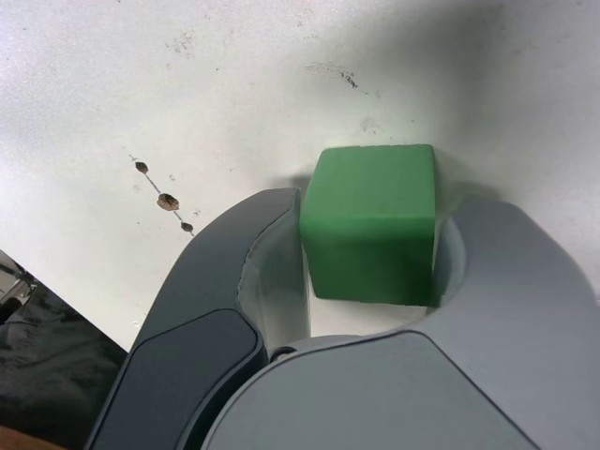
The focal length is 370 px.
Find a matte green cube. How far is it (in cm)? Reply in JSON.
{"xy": [367, 213], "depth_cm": 10.3}
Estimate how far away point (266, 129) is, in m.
0.137
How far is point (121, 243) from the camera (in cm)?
20.7
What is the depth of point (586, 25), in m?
0.095
